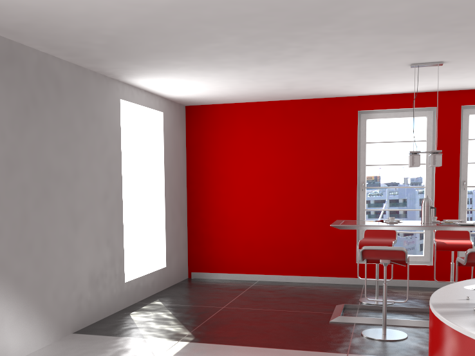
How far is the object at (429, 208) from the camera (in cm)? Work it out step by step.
Edges: (427, 195), (427, 225)
Physical span ~ 29.8 cm
Apparent span = 225 - 195 = 30 px
Focal length ~ 570 px
Distance = focal length * physical span / apparent span = 570 * 29.8 / 30 = 566.2 cm
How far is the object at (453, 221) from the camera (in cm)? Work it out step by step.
Edges: (442, 221), (465, 221)
Physical span ~ 24.8 cm
Apparent span = 465 - 442 = 23 px
Distance = focal length * physical span / apparent span = 570 * 24.8 / 23 = 614.6 cm
